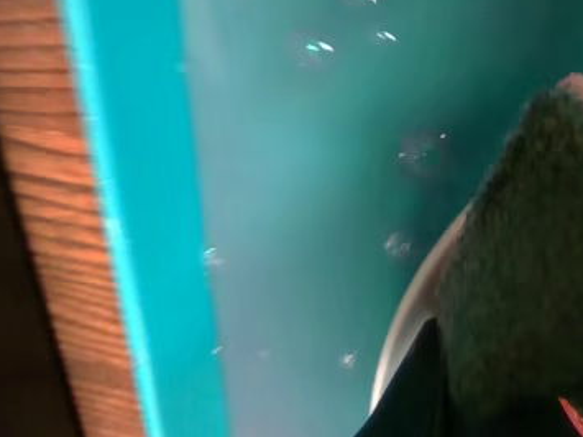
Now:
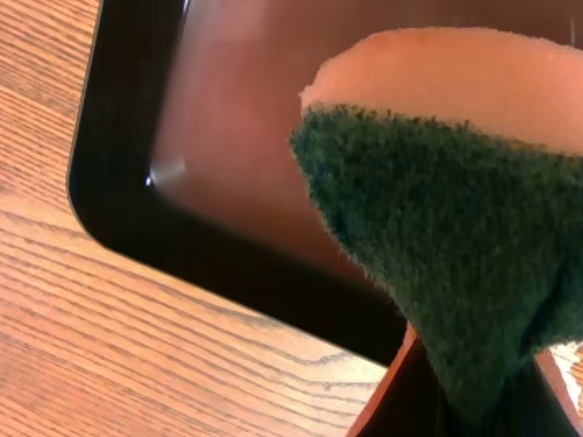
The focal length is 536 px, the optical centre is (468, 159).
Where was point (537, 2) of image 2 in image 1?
out of view
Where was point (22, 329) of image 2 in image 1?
out of view
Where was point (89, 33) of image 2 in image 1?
out of view
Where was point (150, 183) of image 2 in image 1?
out of view
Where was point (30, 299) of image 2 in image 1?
out of view
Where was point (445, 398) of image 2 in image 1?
on the gripper
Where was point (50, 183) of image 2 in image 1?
out of view
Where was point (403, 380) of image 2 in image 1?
on the gripper
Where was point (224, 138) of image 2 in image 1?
out of view
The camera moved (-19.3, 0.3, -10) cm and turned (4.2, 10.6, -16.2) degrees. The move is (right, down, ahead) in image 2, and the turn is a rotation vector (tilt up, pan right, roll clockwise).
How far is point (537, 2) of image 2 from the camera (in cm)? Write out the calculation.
Match in image 1: out of view, so can't triangulate
Depth by eye ≈ 21.0 cm
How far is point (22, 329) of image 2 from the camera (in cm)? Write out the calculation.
Match in image 1: out of view, so can't triangulate
Depth by eye ≈ 27.7 cm
